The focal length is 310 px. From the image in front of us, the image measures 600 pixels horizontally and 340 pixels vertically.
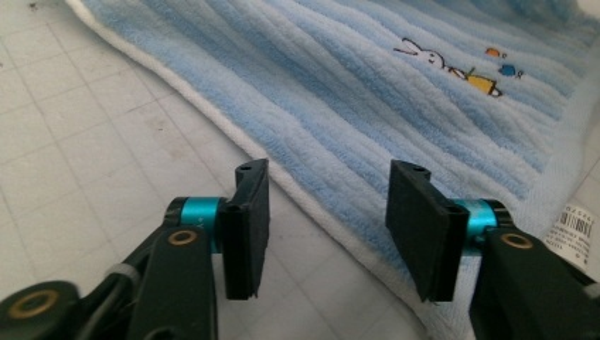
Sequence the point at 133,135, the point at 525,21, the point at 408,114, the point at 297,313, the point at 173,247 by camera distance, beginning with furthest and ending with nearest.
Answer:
the point at 525,21, the point at 408,114, the point at 133,135, the point at 297,313, the point at 173,247

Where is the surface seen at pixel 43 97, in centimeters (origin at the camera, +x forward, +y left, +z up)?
(12.4, 10.4, 2.9)

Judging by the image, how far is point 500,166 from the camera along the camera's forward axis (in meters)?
0.117

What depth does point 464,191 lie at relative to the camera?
0.346 feet

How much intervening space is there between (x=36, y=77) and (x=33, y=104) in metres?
0.016

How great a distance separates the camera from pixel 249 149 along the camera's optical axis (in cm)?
12.1

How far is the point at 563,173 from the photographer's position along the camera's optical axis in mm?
125

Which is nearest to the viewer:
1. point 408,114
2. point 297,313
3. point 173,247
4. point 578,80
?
point 173,247

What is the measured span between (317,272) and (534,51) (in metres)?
0.196

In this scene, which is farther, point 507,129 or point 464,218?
point 507,129

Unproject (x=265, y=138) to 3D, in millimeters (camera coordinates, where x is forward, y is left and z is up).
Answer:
(125, 14, 13)

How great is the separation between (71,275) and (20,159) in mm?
50

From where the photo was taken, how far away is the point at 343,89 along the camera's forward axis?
0.469ft

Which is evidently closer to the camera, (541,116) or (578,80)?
(541,116)

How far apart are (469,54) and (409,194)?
0.137 meters

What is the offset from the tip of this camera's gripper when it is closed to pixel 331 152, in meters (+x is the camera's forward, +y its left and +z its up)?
(0.013, -0.003, 0.013)

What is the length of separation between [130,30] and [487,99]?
0.176 m

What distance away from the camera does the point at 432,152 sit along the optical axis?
0.120 m

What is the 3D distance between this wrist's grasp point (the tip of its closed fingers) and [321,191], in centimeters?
0.4

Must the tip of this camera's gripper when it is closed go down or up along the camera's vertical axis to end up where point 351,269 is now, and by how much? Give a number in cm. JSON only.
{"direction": "down", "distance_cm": 2.7}

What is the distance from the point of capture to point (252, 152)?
0.397 feet

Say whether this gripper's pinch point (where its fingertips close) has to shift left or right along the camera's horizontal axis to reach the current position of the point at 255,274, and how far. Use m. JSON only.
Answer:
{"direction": "left", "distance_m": 0.021}

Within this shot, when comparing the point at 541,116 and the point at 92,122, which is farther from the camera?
the point at 541,116

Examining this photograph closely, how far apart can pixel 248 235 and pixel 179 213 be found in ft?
0.065

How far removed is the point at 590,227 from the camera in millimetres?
124

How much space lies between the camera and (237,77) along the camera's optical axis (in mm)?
141

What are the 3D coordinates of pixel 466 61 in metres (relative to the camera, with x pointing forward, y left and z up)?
(0.170, -0.094, 0.060)
